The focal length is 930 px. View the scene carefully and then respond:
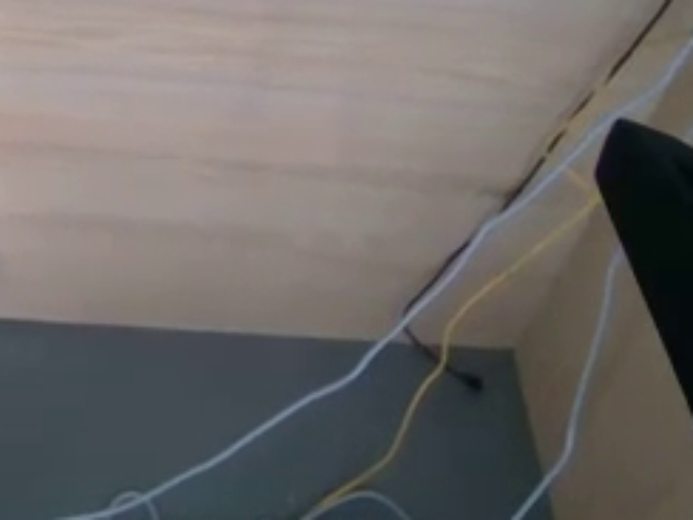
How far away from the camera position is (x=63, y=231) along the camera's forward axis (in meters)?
1.097

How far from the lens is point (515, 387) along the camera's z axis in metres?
1.325

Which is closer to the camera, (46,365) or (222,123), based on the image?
(222,123)

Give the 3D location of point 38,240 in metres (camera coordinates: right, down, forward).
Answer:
(-0.366, -0.021, 1.102)

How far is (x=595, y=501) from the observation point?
115.2 centimetres

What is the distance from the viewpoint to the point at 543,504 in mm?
1243

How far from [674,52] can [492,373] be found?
0.515 meters

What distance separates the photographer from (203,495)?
1148 millimetres

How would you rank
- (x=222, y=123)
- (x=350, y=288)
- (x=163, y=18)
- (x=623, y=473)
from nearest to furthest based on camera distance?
(x=163, y=18), (x=222, y=123), (x=623, y=473), (x=350, y=288)

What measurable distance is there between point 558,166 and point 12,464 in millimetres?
713

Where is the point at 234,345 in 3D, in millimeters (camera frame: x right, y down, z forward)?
(-149, 113, 1267)

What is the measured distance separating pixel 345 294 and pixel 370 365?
4.49 inches

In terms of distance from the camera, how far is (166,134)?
99.7 cm

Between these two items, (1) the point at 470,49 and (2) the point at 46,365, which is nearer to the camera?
(1) the point at 470,49

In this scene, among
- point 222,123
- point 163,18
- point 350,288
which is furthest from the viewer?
point 350,288

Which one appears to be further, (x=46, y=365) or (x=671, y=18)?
(x=46, y=365)

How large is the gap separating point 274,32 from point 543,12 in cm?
25.5

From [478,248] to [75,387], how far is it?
0.526 meters

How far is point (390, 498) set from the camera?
3.934 ft

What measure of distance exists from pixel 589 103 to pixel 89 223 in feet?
1.837

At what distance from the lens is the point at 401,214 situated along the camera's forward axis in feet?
3.730

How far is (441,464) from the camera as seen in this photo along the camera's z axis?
4.065 feet

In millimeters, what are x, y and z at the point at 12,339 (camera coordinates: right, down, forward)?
(-431, 106, 1199)
